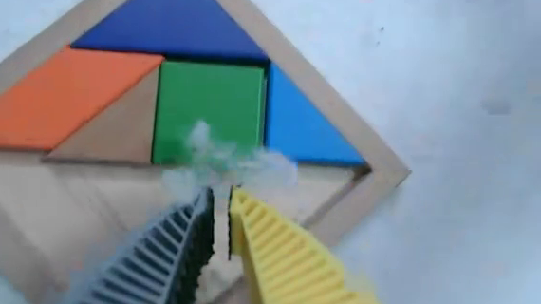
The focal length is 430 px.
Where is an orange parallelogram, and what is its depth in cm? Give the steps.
Location: (57, 97)
Endpoints: (31, 71), (76, 130)
Apparent span = √((76 − 31)² + (130 − 71)²) = 74 px
Physical span ≈ 2.6 cm
Distance = focal length × physical span ÷ apparent span = 430 × 2.6 ÷ 74 = 15.1 cm
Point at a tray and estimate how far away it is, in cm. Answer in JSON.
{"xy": [333, 97], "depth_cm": 15.6}
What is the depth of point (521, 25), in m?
0.163
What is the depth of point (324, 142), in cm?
15.4
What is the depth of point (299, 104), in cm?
15.4
